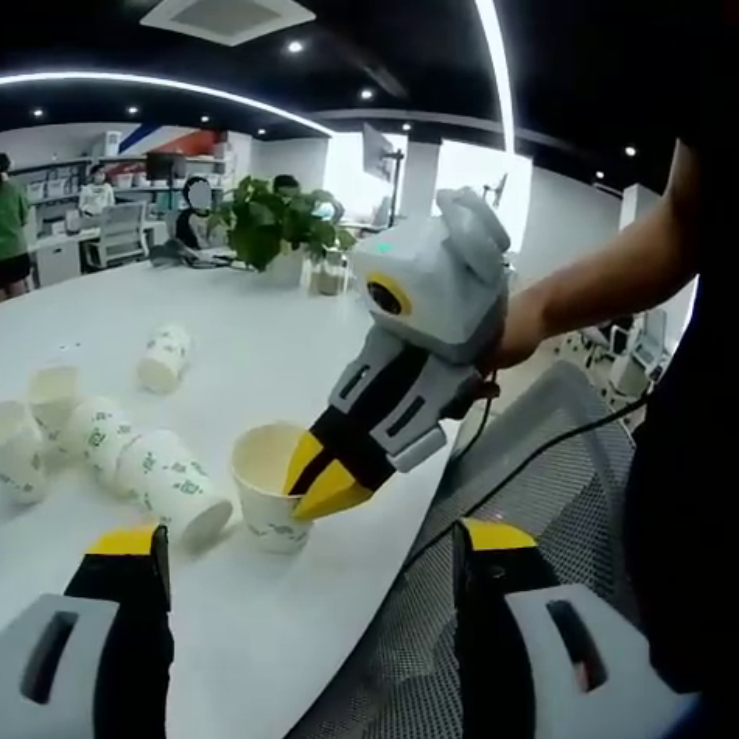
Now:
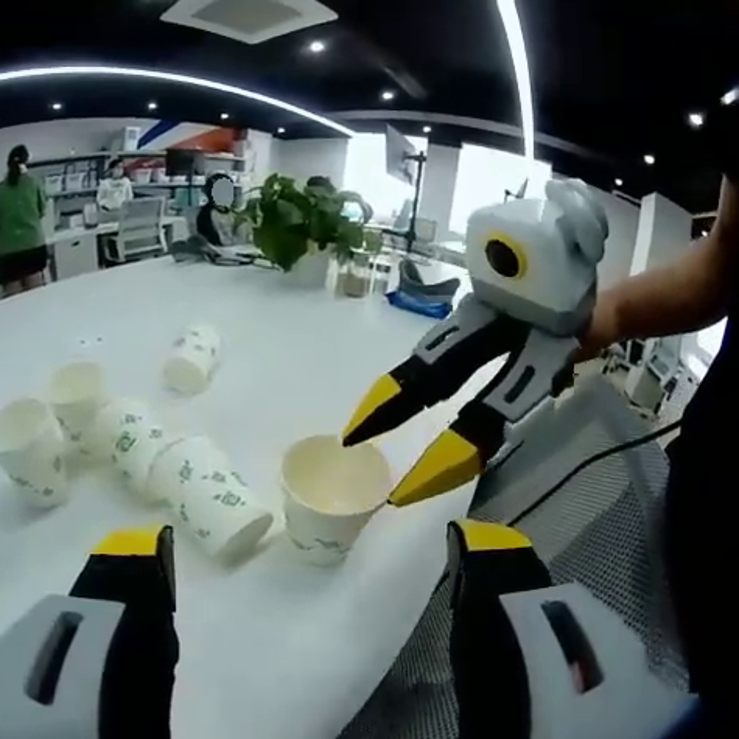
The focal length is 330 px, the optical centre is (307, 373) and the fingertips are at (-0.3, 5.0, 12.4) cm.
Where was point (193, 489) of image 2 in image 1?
[155, 479]
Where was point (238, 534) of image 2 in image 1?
[196, 520]
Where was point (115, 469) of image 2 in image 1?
[88, 463]
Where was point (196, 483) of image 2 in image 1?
[158, 473]
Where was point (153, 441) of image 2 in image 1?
[120, 436]
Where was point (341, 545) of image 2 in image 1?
[294, 530]
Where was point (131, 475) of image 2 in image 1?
[101, 468]
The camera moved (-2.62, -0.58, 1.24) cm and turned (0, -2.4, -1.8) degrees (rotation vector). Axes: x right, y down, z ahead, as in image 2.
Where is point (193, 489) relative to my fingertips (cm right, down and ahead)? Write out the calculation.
Same point in image 1: (155, 479)
Lens distortion: too large to triangulate
Estimated depth ≈ 20.8 cm
Right of the camera ≈ -7.9 cm
Down from the camera ≈ 8.0 cm
From the fingertips = (right, down, depth) - fingertips = (-7.9, 8.0, 20.8) - (-0.3, 5.0, 12.4) = (-7.6, 3.0, 8.4) cm
Between the fingers? no
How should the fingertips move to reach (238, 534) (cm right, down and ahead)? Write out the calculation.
Same point in image 1: (196, 520)
Lens distortion: too large to triangulate
Estimated depth ≈ 20.0 cm
Right of the camera ≈ -4.6 cm
Down from the camera ≈ 10.9 cm
From the fingertips = (right, down, depth) - fingertips = (-4.6, 10.9, 20.0) - (-0.3, 5.0, 12.4) = (-4.3, 5.9, 7.6) cm
Between the fingers? no
